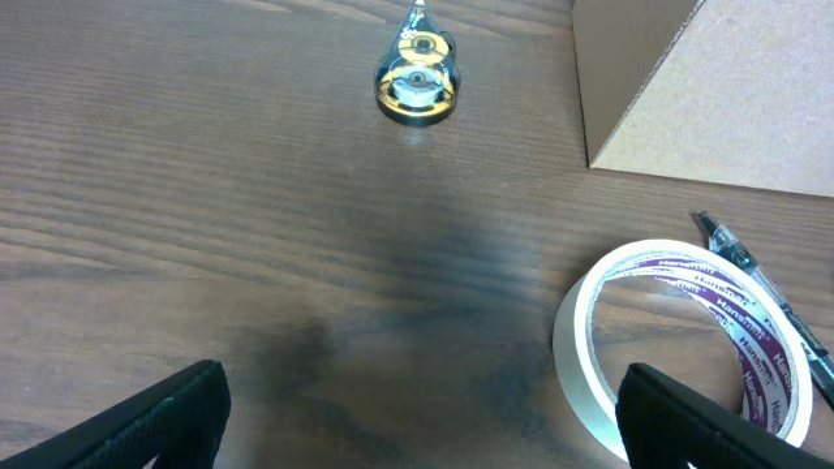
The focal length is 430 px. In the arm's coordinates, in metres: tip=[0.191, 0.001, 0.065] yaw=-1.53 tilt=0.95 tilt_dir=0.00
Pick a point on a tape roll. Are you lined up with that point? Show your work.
Tape roll: pixel (777, 401)
Where the gripper would land, going straight down: (403, 416)
Gap right in the picture ≈ 0.139 m
Gap up in the picture ≈ 0.005 m
Picture right, in the arm's axes = (cos(yaw), sin(yaw)) = (cos(-1.53), sin(-1.53)) = (0.041, -0.999)
Picture up, in the arm's axes = (-sin(yaw), cos(yaw)) = (0.999, 0.041)
Move = gap right · picture right + gap up · picture up = 0.139 · (0.041, -0.999) + 0.005 · (0.999, 0.041) = (0.011, -0.139) m
New position = tip + move = (0.191, 0.001) + (0.011, -0.139) = (0.202, -0.138) m
Length of the move = √(0.011² + (-0.139)²) = 0.139 m
Lined up (within 0.02 m)? 0.139 ≥ 0.02, so no
